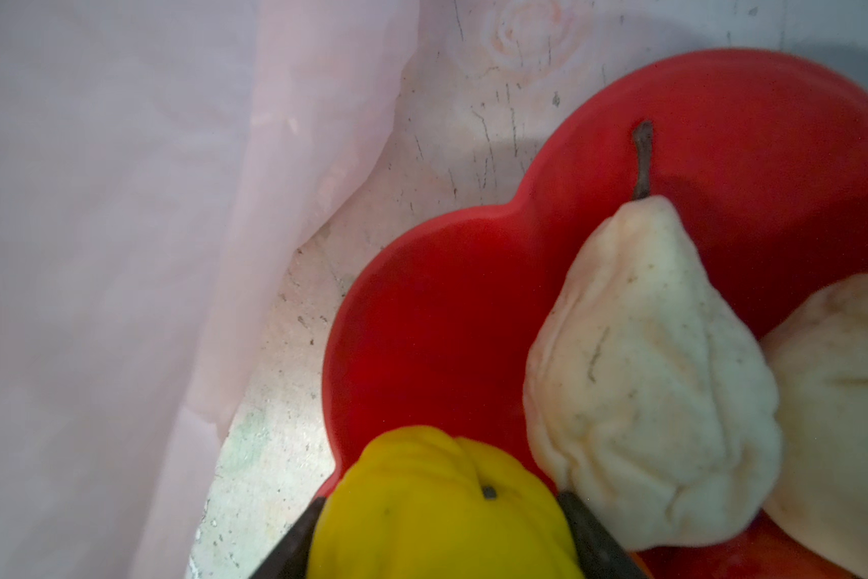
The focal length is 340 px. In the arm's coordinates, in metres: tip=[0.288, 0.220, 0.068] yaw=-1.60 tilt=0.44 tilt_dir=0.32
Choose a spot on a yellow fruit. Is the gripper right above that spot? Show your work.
Yellow fruit: at (434, 546)
Where the gripper would land: (454, 426)
Gap right in the image ≈ 0.005 m (measured parallel to the ground, though from here the point appears left of the landing spot)
Gap up in the image ≈ 0.010 m (measured parallel to the ground, though from here the point appears below the landing spot)
Image right, in the arm's axes = (cos(yaw), sin(yaw)) = (cos(-1.60), sin(-1.60)) = (-0.029, -1.000)
Image up, in the arm's axes = (-sin(yaw), cos(yaw)) = (1.000, -0.029)
Move = gap right × image right + gap up × image up = 0.005 × (-0.029, -1.000) + 0.010 × (1.000, -0.029) = (0.010, -0.005) m
Goal = tip + move = (0.288, 0.220) + (0.010, -0.005) = (0.298, 0.215) m
Length of the move = √(0.010² + (-0.005)²) = 0.011 m
Lined up (within 0.02 m)? 0.011 < 0.02, so yes
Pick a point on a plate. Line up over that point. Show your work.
Plate: at (418, 325)
Where the gripper would land: (454, 426)
Gap right in the image ≈ -0.009 m
Gap up in the image ≈ 0.046 m
Image right, in the arm's axes = (cos(yaw), sin(yaw)) = (cos(-1.60), sin(-1.60)) = (-0.029, -1.000)
Image up, in the arm's axes = (-sin(yaw), cos(yaw)) = (1.000, -0.029)
Move = gap right × image right + gap up × image up = -0.009 × (-0.029, -1.000) + 0.046 × (1.000, -0.029) = (0.046, 0.008) m
Goal = tip + move = (0.288, 0.220) + (0.046, 0.008) = (0.334, 0.228) m
Length of the move = √(0.046² + 0.008²) = 0.047 m
Lined up already (within 0.02 m)? 0.047 ≥ 0.02, so no
